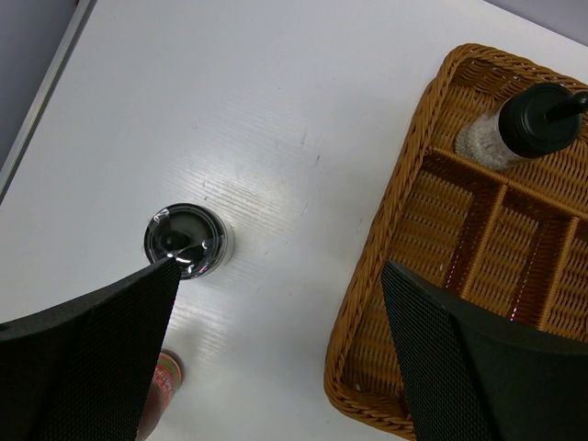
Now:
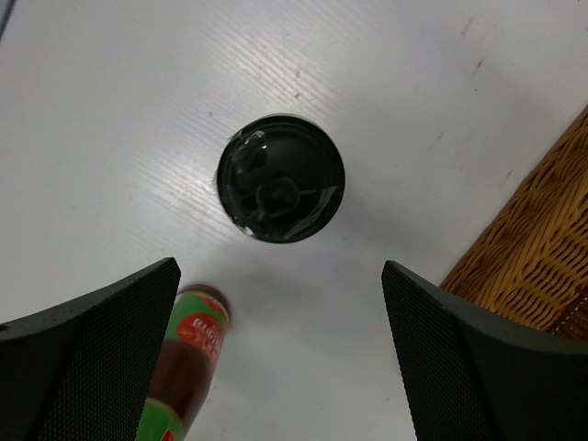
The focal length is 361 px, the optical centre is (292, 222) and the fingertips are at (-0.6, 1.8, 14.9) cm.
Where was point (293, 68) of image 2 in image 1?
[200, 182]
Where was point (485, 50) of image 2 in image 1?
[319, 149]
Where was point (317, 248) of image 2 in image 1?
[239, 301]
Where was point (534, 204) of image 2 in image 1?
[375, 235]
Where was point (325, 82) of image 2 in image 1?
[222, 186]
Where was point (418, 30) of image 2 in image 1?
[274, 146]
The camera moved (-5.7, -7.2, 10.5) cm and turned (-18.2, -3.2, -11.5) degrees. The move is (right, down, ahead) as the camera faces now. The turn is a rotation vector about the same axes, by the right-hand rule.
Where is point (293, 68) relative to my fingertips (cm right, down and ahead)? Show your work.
Same point in image 1: (200, 182)
Lens distortion: small
Without the rotation = (200, 182) rotated by (18.2, 3.2, 11.5) degrees = (236, 41)
Parallax in x = 236 - 293 = -57 px
Pixels from centre = 236 - 292 = -56 px
Depth = (focal length × move right - pixels from centre × move ahead) / parallax = (361 × (-5.7) - (-56) × 10.5) / (-57) = (-2057.7 - (-588)) / (-57) = -1469.7 / (-57) = 25.8 cm
Right of the camera = (x - centre x) × depth / focal length = (293 - 292) × 25.8 / 361 = 0.1 cm
Down from the camera = (y - centre y) × depth / focal length = (68 - 222) × 25.8 / 361 = -11.0 cm
From the fingertips = (right, down, depth) - fingertips = (0.1, -11.0, 25.8) - (-0.6, 1.8, 14.9) = (0.7, -12.8, 10.9) cm
If I closed now, would that point be between the fingertips? no
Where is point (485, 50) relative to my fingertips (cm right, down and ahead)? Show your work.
Same point in image 1: (319, 149)
Lens distortion: small
Without the rotation = (319, 149) rotated by (18.2, 3.2, 11.5) degrees = (373, 27)
Parallax in x = 373 - 485 = -112 px
Pixels from centre = 373 - 292 = 81 px
Depth = (focal length × move right - pixels from centre × move ahead) / parallax = (361 × (-5.7) - 81 × 10.5) / (-112) = (-2057.7 - 850.5) / (-112) = -2908.2 / (-112) = 26.0 cm
Right of the camera ≈ 14.1 cm
Down from the camera ≈ -12.6 cm
From the fingertips = (right, down, depth) - fingertips = (14.1, -12.6, 26.0) - (-0.6, 1.8, 14.9) = (14.7, -14.4, 11.1) cm
If I closed now, would that point be between the fingertips? no
